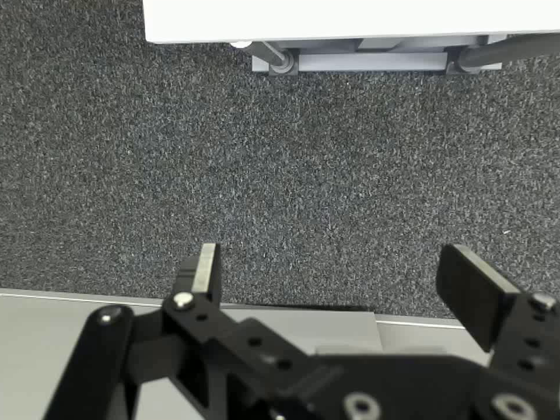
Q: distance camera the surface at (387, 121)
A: Roughly 113.3 centimeters
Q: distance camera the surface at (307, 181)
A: Roughly 120.2 centimeters
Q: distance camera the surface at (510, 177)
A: Roughly 114.6 centimeters
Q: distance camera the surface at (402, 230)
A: Roughly 121.5 centimeters
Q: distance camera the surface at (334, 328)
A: Roughly 117.5 centimeters
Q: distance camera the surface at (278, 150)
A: Roughly 118.6 centimeters
